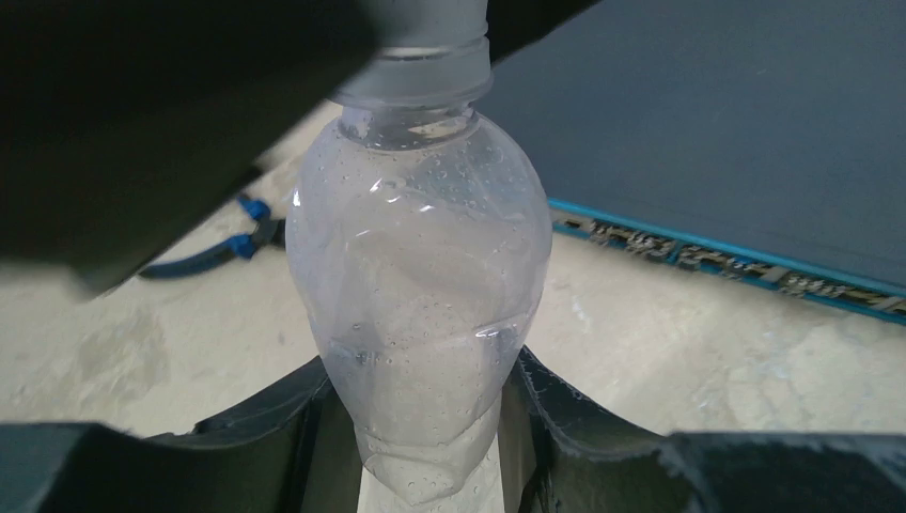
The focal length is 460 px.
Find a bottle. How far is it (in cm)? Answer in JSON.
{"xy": [420, 221], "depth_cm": 8.2}
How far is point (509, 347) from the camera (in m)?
0.100
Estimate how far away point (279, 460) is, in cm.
6.6
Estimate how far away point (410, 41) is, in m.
0.070
